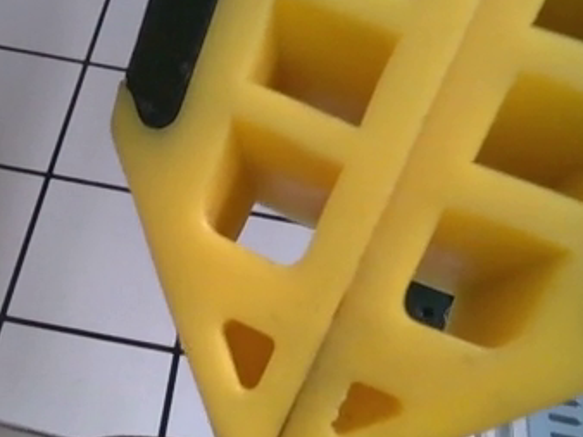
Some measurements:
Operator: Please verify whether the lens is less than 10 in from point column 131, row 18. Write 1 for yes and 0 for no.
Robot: 0
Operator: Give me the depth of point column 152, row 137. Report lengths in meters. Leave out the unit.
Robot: 0.060
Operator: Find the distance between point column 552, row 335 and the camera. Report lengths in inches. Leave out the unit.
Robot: 2.3
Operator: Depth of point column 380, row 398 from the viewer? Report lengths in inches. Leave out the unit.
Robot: 2.5
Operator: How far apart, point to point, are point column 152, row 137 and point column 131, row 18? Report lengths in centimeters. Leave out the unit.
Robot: 47.7
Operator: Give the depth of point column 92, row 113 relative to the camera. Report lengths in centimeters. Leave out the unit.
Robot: 44.8
